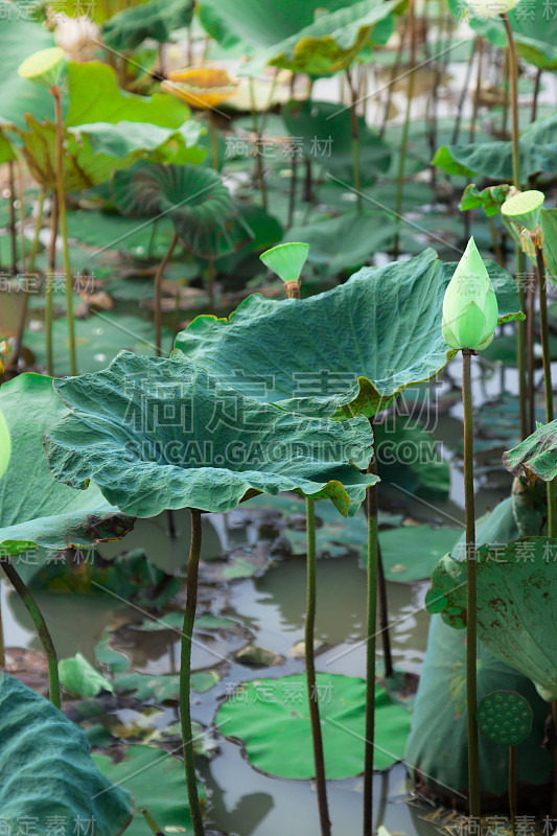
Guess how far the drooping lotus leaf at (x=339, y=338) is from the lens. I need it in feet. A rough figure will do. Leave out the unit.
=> 5
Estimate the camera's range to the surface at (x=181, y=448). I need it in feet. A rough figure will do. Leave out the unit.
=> 4
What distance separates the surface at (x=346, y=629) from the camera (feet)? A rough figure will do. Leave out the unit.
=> 7
